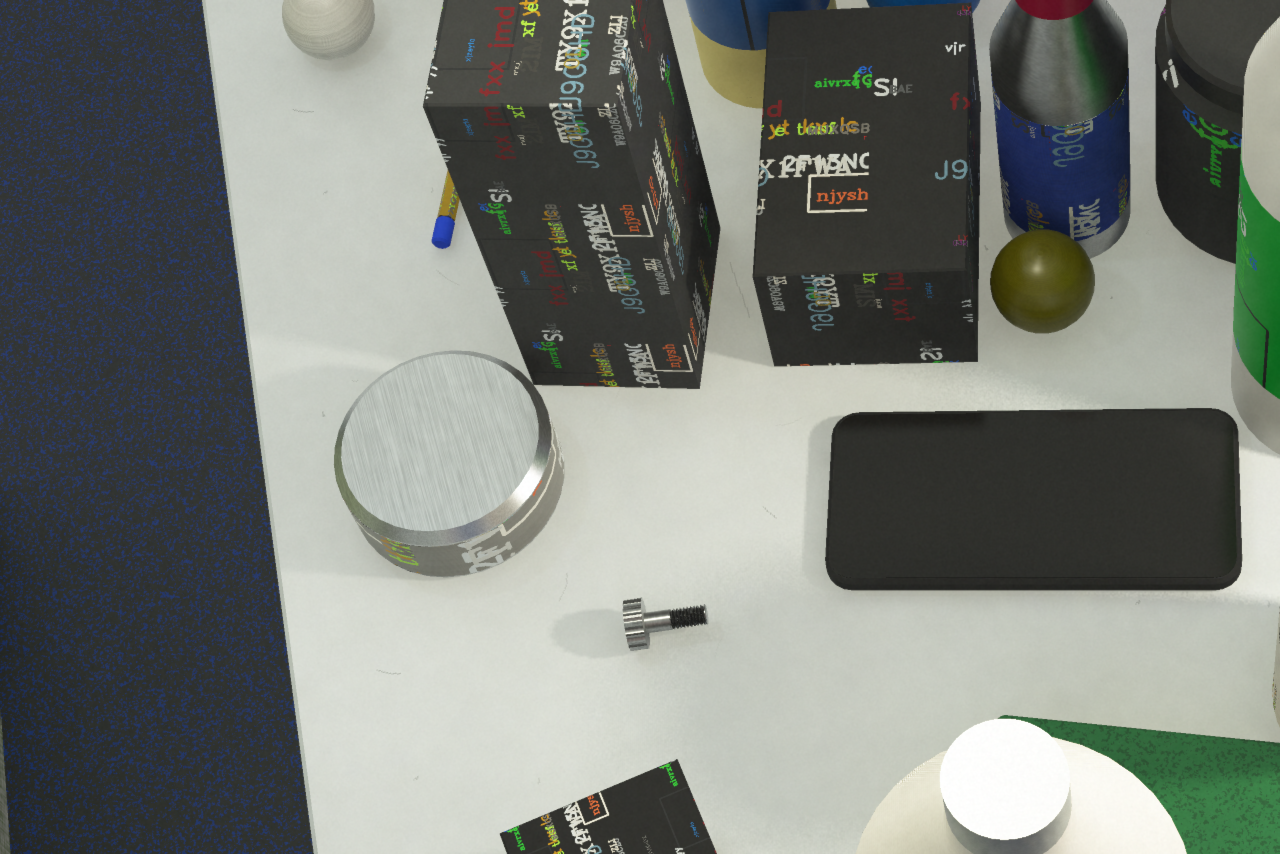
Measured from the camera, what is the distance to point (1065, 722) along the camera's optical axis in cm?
92.3

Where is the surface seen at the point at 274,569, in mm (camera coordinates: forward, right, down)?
(1818, -247, 96)

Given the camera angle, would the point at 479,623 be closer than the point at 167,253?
Yes

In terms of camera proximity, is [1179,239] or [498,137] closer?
[498,137]

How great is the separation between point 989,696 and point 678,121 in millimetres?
240

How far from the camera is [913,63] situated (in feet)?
3.381

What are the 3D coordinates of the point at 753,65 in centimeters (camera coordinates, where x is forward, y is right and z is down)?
(109.0, 4.6, -14.7)

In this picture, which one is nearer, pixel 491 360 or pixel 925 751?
pixel 925 751

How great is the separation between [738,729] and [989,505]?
0.126m

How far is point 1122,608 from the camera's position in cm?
97.8

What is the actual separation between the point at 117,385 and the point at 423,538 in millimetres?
959

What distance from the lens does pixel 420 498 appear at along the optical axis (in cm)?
101.0

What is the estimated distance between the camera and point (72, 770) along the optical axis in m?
1.769

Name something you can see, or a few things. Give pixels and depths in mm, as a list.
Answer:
- ball (1042,281): 1009 mm
- box (580,184): 936 mm

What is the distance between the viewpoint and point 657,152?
37.78 inches

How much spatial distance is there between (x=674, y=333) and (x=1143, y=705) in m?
0.222

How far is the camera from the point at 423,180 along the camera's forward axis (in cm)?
112.6

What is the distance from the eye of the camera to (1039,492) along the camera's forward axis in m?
0.998
